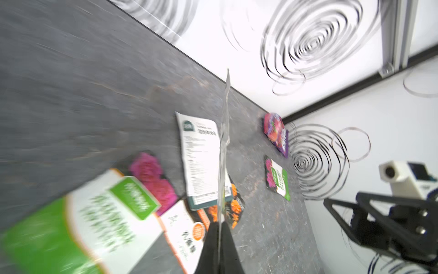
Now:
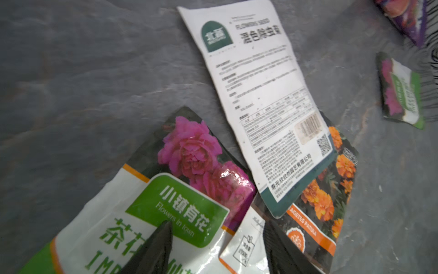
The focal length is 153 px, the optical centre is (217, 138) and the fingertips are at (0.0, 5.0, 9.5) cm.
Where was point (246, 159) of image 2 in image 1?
[186, 179]
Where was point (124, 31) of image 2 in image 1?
[153, 118]
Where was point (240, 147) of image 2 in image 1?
[184, 172]
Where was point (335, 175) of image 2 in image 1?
[229, 209]
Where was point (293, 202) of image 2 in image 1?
[203, 208]
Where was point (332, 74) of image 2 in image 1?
[240, 158]
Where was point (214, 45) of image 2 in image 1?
[186, 129]
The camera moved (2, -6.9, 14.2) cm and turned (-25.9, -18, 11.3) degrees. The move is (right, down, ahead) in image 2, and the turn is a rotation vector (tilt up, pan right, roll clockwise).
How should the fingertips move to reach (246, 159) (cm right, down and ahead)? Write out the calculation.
Match in image 1: (186, 179)
Lens distortion: small, but non-square pixels can throw off triangulation
Depth ~ 12.6 cm
Right of the camera = (x - centre x) * depth / focal length = (246 - 217) * 12.6 / 153 = 2.4 cm
Down from the camera = (y - centre y) * depth / focal length = (159 - 138) * 12.6 / 153 = 1.7 cm
From the fingertips = (right, down, depth) - fingertips = (2.4, 1.7, 12.6) - (0.0, 5.0, 9.5) = (2.4, -3.3, 3.1) cm
If I closed now, would that point be between the fingertips? no
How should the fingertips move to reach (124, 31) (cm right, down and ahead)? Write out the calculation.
Match in image 1: (153, 118)
Lens distortion: small
With the camera's turn undone = (153, 118) rotated by (25.9, 18, -11.3) degrees = (189, 53)
Parallax in x = 189 - 124 = 65 px
Pixels from centre = 189 - 217 = -28 px
Depth = (focal length * move right - pixels from centre * move ahead) / parallax = (153 * 2 - (-28) * 14.2) / 65 = (306 - (-397.6)) / 65 = 703.6 / 65 = 10.8 cm
Right of the camera ~ -6.5 cm
Down from the camera ~ -7.1 cm
From the fingertips = (right, down, depth) - fingertips = (-6.5, -7.1, 10.8) - (0.0, 5.0, 9.5) = (-6.5, -12.1, 1.3) cm
If I closed now, would that point be between the fingertips? no
